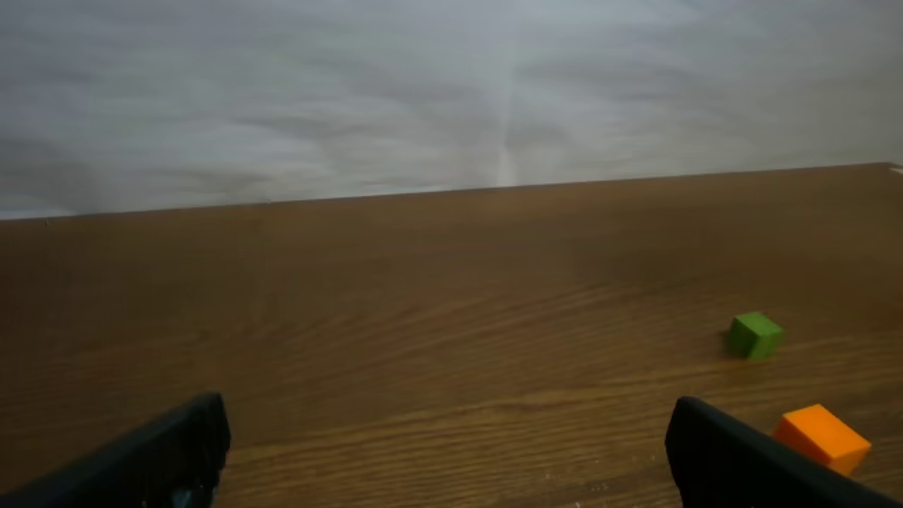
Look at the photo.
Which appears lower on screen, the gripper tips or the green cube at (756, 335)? the gripper tips
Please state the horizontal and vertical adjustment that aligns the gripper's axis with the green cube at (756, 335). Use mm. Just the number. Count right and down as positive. 241, 148
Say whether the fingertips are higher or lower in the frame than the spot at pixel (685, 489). higher
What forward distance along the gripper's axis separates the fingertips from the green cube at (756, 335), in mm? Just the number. 246
